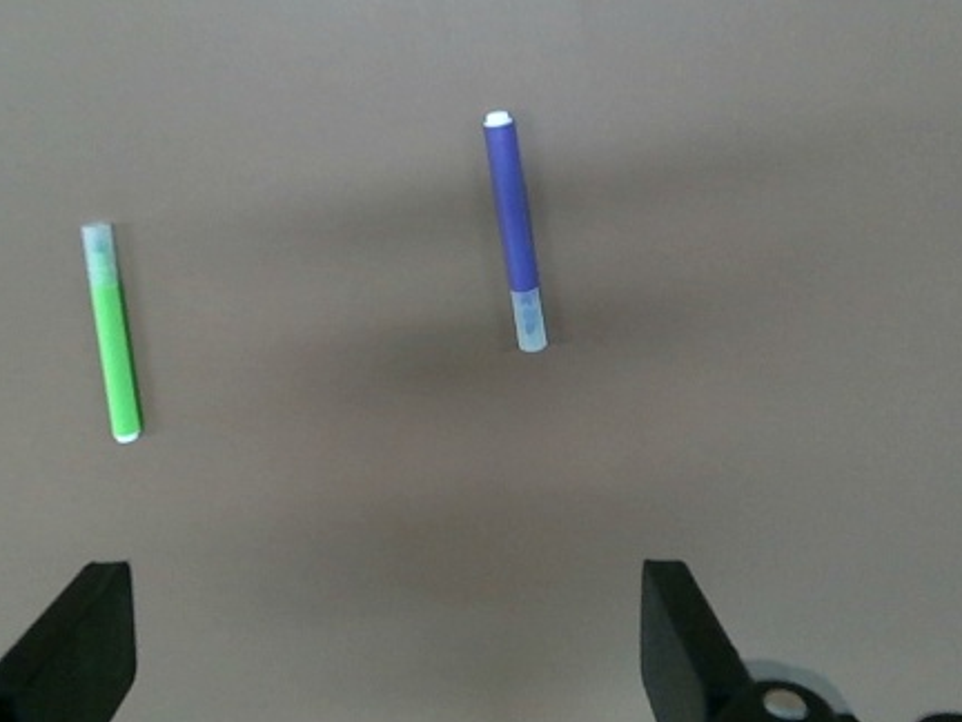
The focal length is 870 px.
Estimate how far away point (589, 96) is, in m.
0.450
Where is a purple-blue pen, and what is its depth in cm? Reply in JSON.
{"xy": [511, 223], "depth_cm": 46.2}
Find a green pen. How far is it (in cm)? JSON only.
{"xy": [112, 333], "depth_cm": 49.7}
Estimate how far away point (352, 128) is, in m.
0.463
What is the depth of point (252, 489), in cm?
52.4
